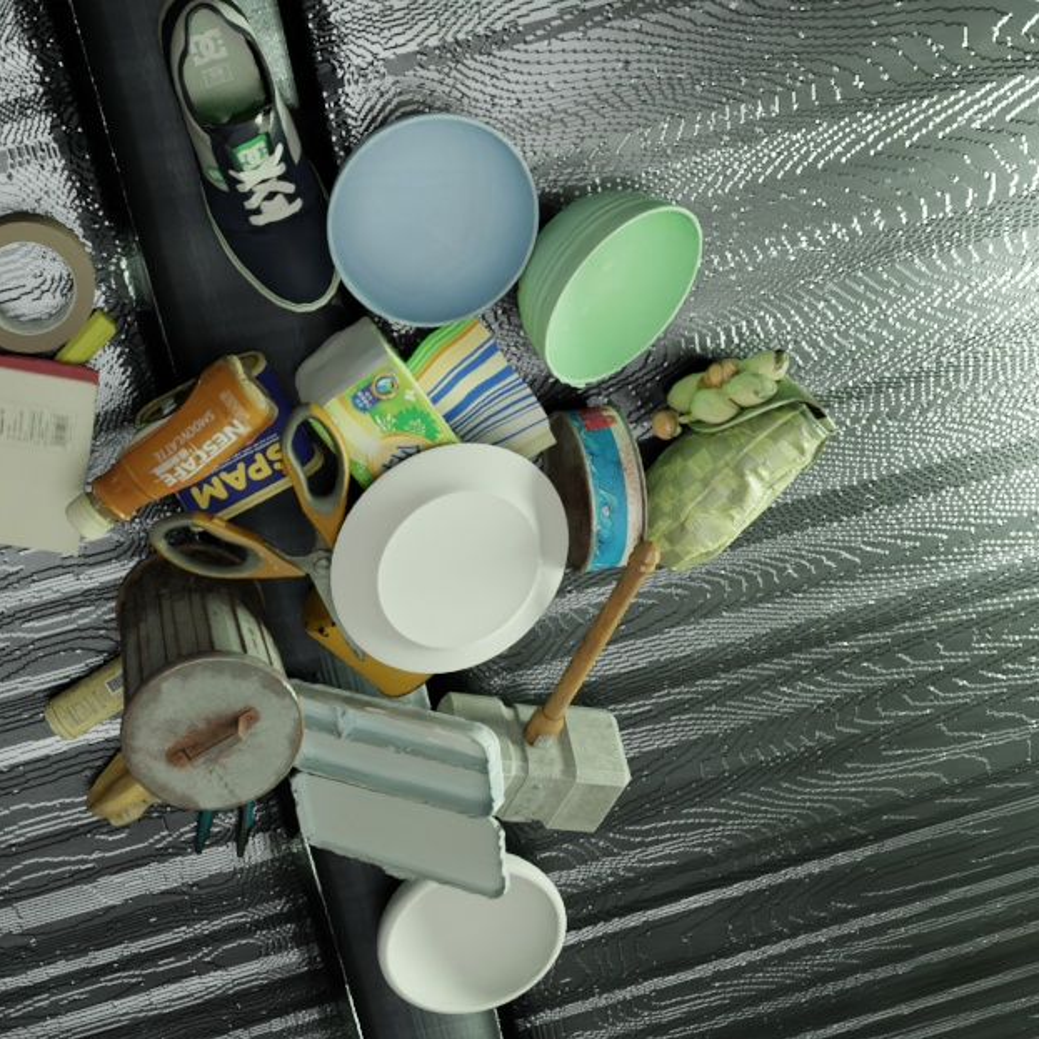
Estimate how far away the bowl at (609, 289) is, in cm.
112.9
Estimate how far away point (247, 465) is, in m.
1.129
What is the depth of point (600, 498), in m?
1.175
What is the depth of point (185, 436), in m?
1.062
